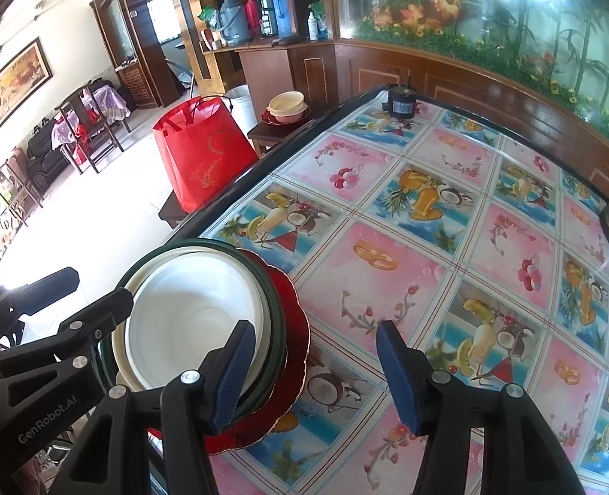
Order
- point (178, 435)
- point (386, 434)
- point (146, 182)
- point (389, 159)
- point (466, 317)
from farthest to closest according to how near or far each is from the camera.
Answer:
1. point (146, 182)
2. point (389, 159)
3. point (466, 317)
4. point (386, 434)
5. point (178, 435)

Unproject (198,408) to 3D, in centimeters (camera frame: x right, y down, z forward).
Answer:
(-3.3, 4.8, 6.5)

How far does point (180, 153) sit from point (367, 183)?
451 millimetres

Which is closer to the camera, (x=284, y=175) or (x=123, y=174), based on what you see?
(x=284, y=175)

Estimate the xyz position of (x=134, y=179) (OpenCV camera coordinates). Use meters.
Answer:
(-1.432, -0.580, 1.849)

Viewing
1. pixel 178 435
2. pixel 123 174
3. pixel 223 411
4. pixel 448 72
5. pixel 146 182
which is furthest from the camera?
pixel 123 174

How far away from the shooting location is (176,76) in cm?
286.6

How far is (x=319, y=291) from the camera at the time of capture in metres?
0.274

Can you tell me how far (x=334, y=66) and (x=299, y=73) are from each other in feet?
0.646

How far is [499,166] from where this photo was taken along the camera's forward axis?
1.162ft

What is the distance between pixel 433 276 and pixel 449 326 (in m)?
0.058

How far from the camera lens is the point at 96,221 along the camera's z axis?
5.380ft

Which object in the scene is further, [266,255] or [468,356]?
[266,255]

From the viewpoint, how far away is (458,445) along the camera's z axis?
4.3 cm

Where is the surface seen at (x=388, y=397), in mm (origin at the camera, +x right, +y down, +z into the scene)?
(74, 135, 202)

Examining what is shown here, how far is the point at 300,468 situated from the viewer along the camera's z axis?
0.173 metres

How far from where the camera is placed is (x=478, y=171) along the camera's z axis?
351 mm

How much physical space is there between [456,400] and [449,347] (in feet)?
0.632

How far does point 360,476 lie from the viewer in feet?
0.530

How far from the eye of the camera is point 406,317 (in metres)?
0.244

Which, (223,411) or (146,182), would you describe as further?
(146,182)

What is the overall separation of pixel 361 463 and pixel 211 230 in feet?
1.070

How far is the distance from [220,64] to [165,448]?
7.202ft
